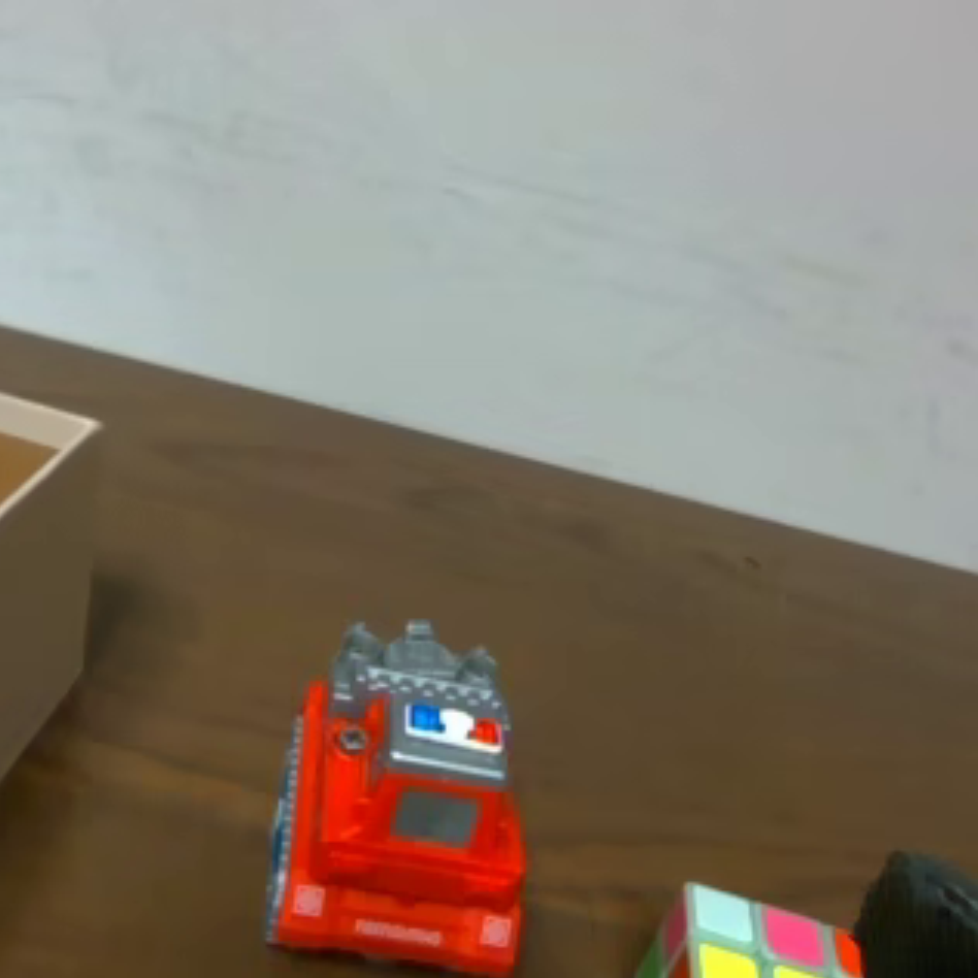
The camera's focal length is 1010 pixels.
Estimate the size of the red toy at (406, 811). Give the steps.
Real span ~ 9.8 cm
Edge pixels: (385, 957), (432, 636)
Span in pixels = sqrt((432 - 385)**2 + (957 - 636)**2) = 324 px
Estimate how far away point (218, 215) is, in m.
0.563
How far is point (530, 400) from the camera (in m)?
0.599
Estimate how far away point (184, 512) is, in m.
0.477
